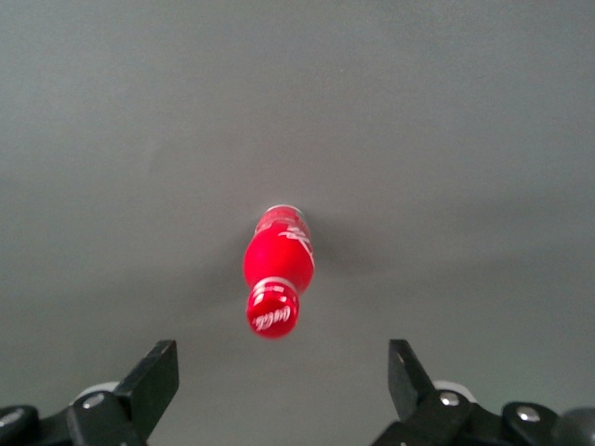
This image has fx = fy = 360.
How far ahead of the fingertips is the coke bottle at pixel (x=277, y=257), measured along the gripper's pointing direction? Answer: Roughly 89 mm.
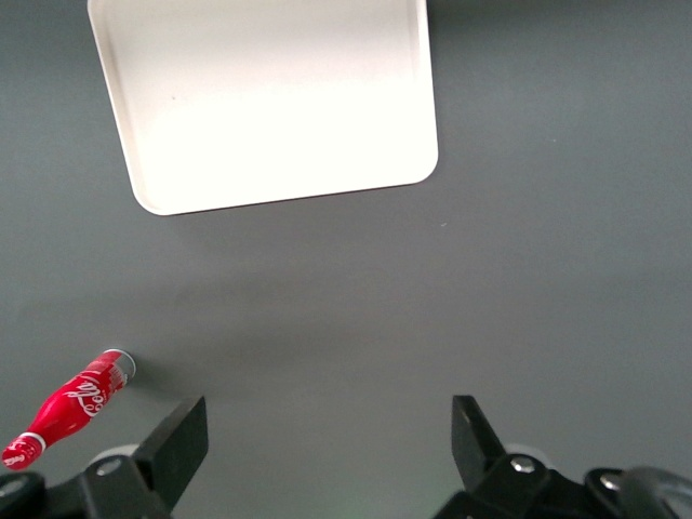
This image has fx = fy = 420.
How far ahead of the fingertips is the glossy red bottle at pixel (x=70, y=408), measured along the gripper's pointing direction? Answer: Roughly 267 mm.
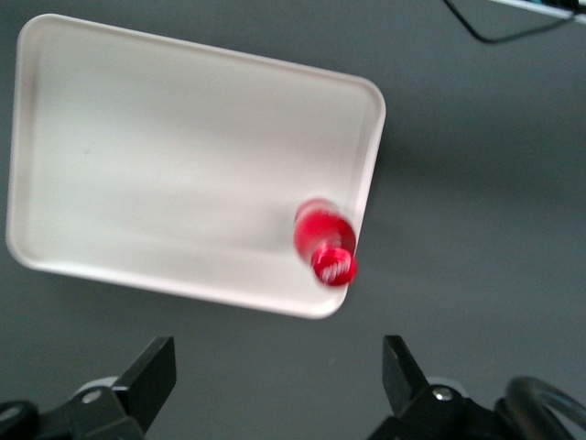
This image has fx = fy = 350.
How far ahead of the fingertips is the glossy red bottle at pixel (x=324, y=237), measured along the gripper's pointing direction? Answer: Roughly 134 mm.
